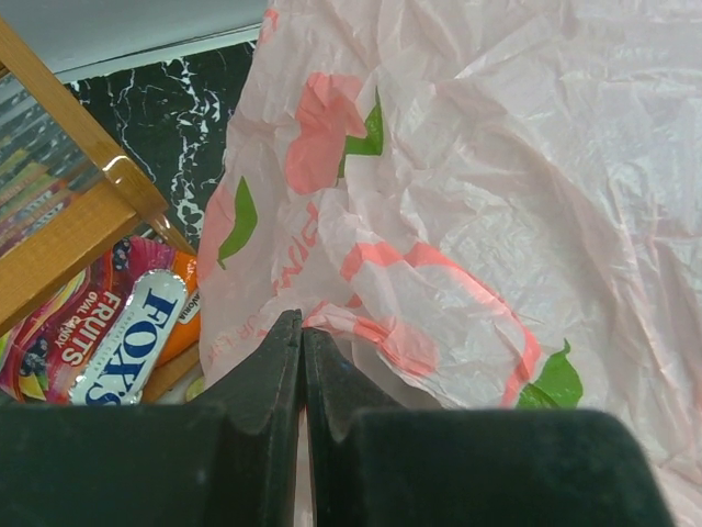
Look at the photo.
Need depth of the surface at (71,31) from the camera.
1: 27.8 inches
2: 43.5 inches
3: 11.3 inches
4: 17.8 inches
4
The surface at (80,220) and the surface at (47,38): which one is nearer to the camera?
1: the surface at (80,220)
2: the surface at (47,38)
1
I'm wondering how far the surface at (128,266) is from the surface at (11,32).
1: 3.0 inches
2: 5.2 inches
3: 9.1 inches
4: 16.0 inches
2
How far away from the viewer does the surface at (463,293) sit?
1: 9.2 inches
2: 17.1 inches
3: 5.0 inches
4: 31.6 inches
3
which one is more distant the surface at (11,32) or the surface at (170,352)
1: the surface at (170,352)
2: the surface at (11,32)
1
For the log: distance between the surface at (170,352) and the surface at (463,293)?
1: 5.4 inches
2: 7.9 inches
2
